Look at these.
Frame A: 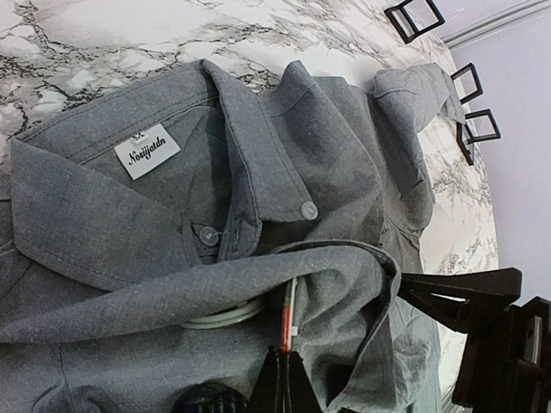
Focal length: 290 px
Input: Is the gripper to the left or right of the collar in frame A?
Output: Right
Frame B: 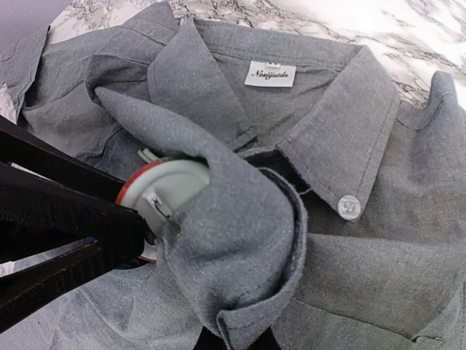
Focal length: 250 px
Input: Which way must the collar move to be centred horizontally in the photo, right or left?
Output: Left
